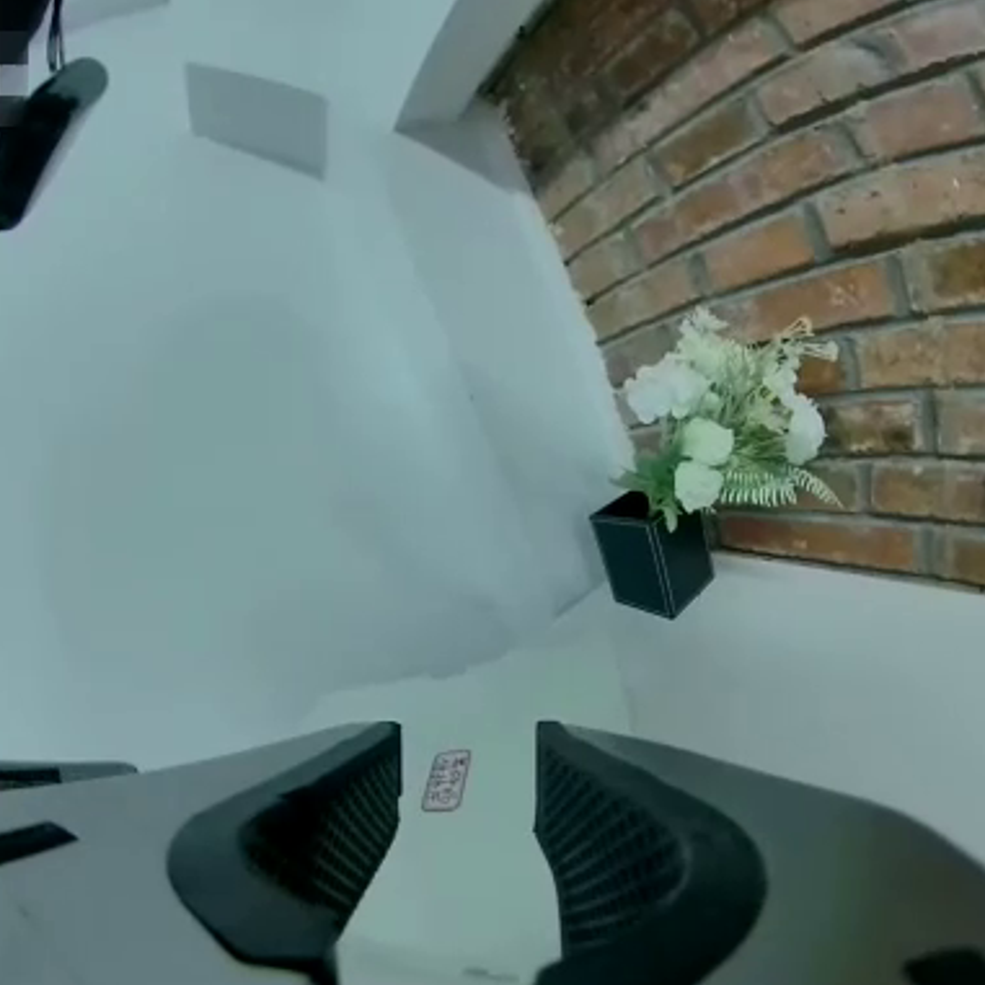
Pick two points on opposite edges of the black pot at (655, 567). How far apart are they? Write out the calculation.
Actual size: about 12.1 cm
Opposite edges: (605, 568), (707, 538)
Size in pixels = sqrt((707 - 605)^2 + (568 - 538)^2) = 106 px
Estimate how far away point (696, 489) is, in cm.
28.6
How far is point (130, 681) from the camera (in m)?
0.433
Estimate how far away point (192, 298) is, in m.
0.434
